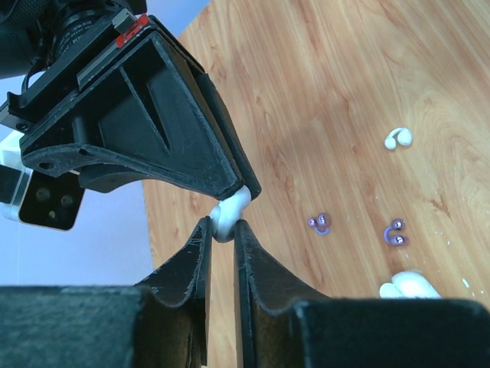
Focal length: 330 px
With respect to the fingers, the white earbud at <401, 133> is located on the right.
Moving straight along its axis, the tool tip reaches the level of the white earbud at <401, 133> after 0.19 m.
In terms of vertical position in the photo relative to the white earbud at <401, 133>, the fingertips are further down.
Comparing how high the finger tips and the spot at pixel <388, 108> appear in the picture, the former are lower.
